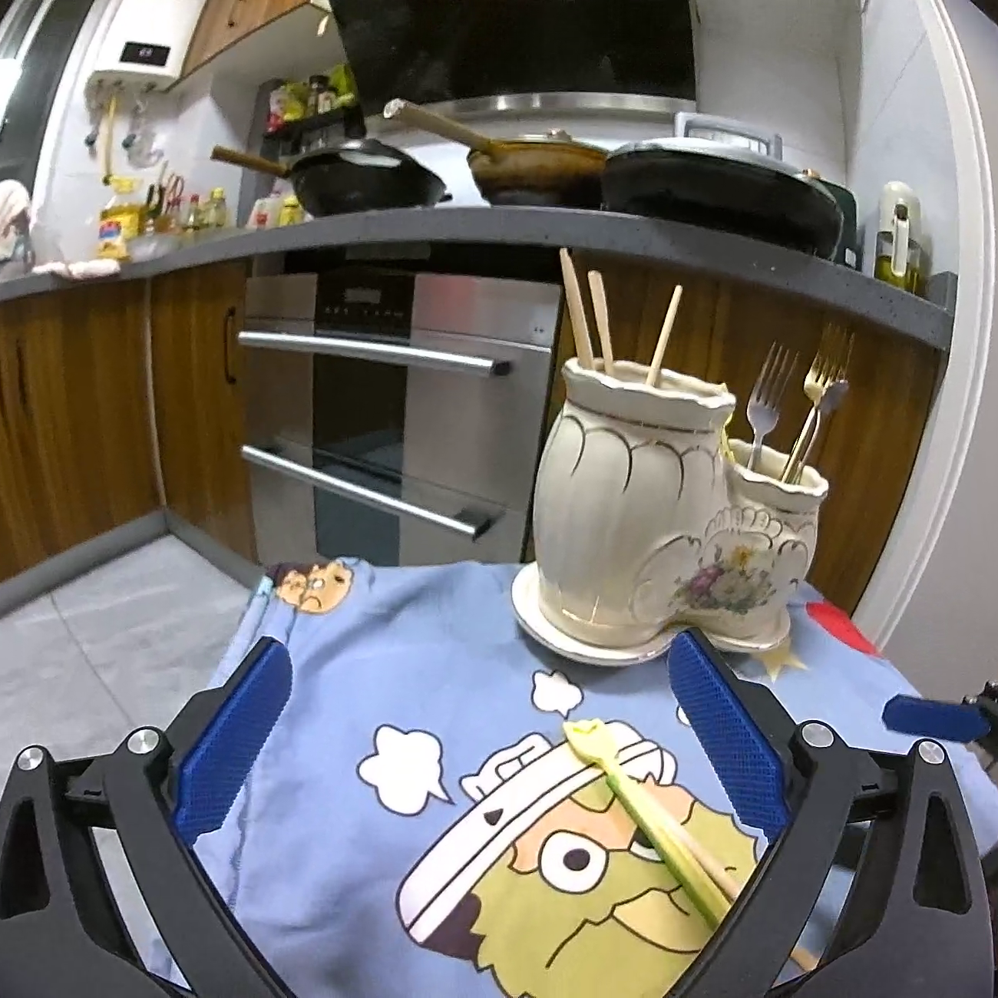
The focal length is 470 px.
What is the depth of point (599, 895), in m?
0.125
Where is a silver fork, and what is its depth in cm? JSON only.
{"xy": [765, 389], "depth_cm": 26.8}
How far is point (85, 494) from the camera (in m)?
0.885
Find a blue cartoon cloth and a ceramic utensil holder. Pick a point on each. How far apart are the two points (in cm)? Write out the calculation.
Blue cartoon cloth: at (414, 833), depth ~ 14.5 cm
Ceramic utensil holder: at (632, 483), depth ~ 18.8 cm
Difference in the image plane ~ 15.8 cm
Depth difference = 18.8 - 14.5 = 4.3 cm
Total distance = sqrt(difference in the image plane**2 + depth difference**2) = sqrt(15.8**2 + 4.3**2) = 16.4 cm
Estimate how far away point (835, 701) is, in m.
0.214
